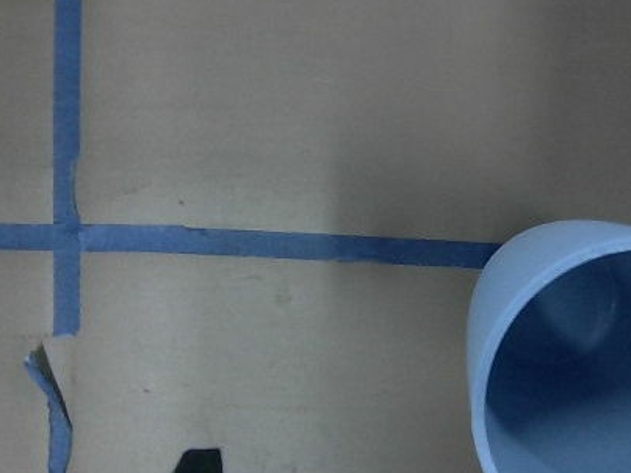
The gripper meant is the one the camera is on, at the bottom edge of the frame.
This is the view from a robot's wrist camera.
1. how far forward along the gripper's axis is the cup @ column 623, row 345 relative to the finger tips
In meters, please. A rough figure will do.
Roughly 0.10 m.
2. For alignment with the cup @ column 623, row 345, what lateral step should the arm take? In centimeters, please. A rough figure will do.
Close to 7 cm right.
